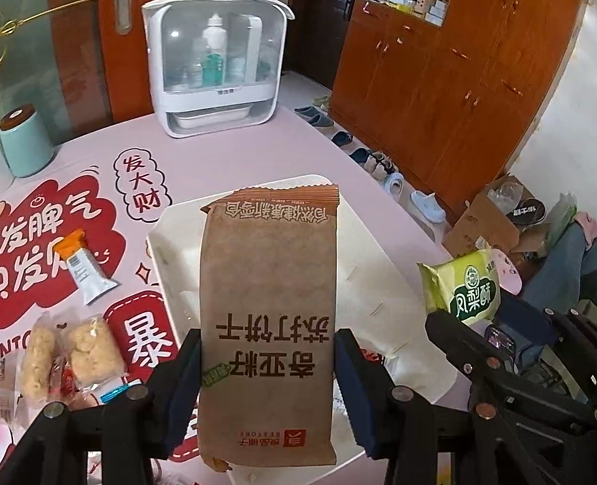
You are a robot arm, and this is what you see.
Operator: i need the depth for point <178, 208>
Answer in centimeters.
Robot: about 32.6 cm
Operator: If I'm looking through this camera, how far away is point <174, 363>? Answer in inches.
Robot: about 3.5 in
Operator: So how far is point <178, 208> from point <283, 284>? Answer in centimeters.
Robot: about 25.4 cm
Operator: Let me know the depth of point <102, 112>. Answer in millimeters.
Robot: about 557 mm
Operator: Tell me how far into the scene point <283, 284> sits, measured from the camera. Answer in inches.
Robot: about 4.7 in
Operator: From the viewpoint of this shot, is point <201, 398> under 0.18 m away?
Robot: yes
